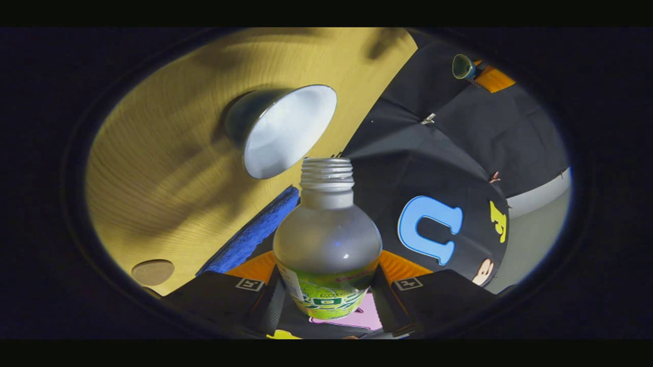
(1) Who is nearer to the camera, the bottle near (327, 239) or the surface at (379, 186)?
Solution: The bottle near (327, 239).
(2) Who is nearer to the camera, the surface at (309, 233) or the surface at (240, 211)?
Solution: The surface at (309, 233).
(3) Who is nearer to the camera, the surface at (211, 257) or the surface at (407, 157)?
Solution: The surface at (211, 257).
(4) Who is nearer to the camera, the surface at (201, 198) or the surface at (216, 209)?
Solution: The surface at (201, 198).
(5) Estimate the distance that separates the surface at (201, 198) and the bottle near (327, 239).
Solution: 12.8 cm.
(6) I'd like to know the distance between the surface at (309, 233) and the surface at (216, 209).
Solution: 13.3 cm.
